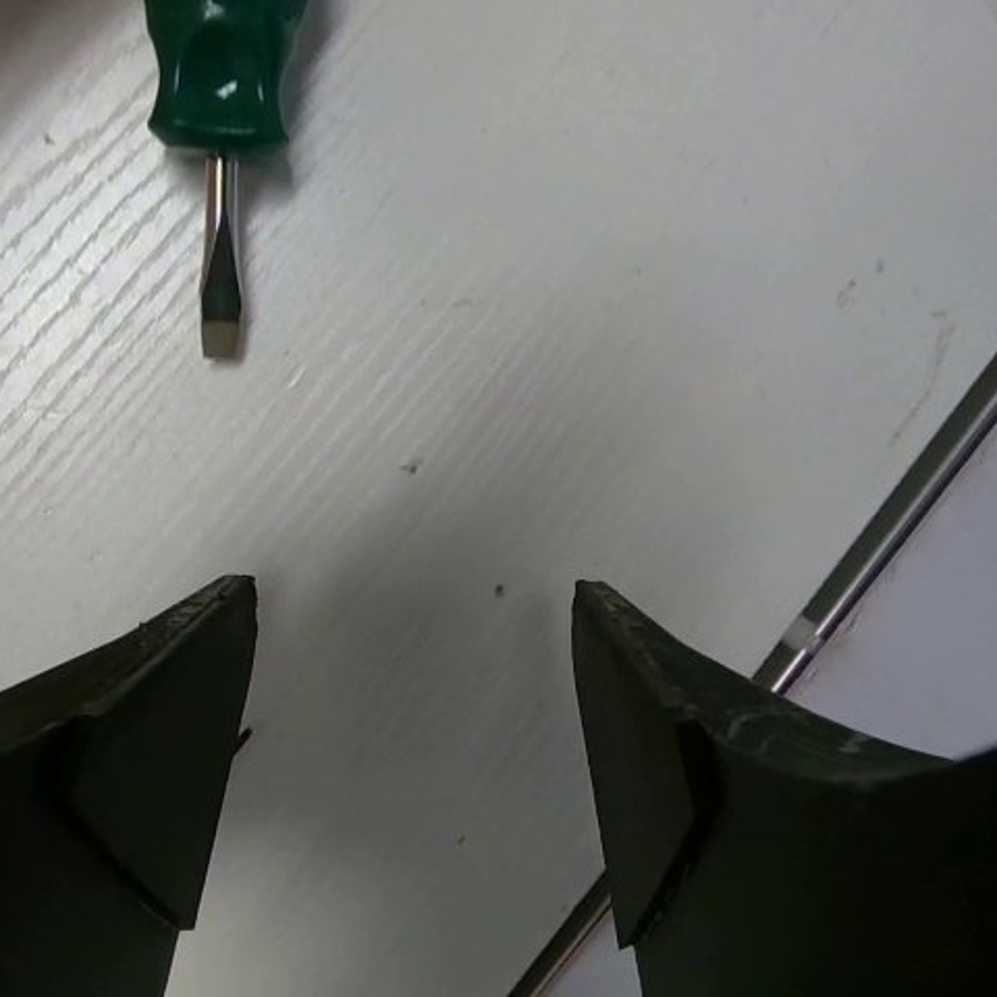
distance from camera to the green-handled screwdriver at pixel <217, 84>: 14 centimetres
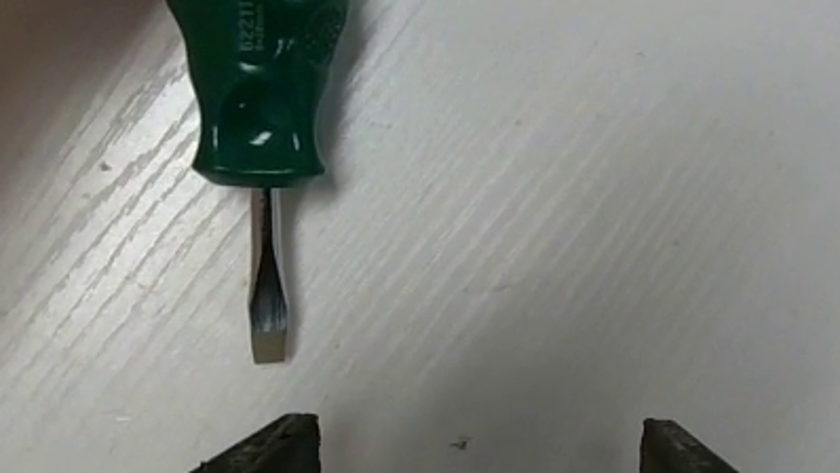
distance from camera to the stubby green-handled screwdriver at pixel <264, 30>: 14 centimetres
